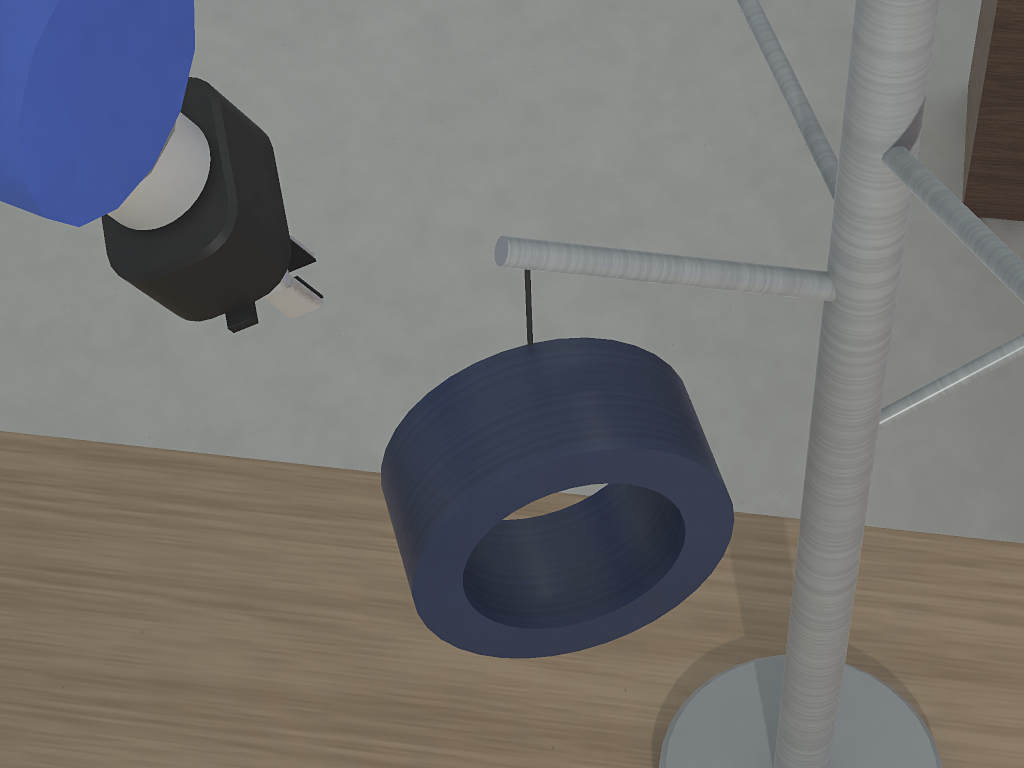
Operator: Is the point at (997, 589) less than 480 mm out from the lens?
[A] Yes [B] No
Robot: B
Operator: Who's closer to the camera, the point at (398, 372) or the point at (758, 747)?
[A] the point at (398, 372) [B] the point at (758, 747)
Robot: B
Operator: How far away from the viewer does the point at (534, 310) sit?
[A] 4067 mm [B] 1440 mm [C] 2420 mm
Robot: C
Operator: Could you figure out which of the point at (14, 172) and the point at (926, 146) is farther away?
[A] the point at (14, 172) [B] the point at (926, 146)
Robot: B
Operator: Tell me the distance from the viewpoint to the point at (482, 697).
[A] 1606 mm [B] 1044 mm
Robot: B
